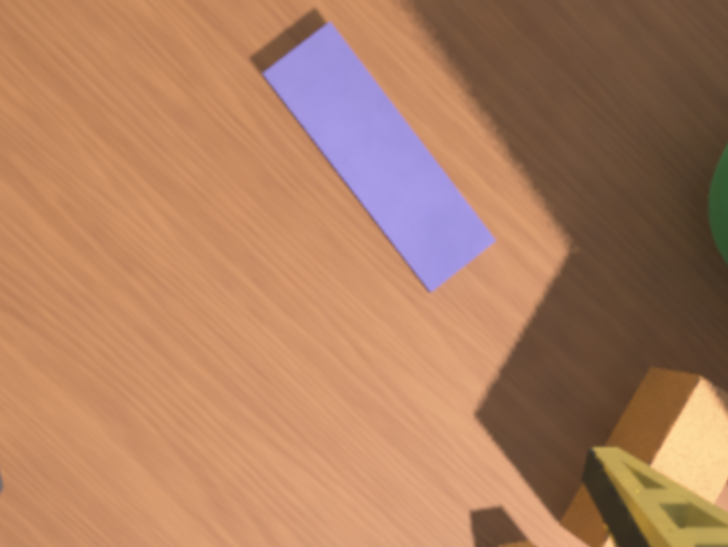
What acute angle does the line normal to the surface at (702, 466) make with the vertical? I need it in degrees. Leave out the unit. 0
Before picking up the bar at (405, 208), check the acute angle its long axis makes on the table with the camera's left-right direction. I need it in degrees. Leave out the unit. 52
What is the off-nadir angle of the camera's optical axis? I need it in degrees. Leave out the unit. 10
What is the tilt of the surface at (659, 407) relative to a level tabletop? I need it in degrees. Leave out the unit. 90
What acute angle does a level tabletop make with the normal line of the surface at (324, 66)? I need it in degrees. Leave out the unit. 90
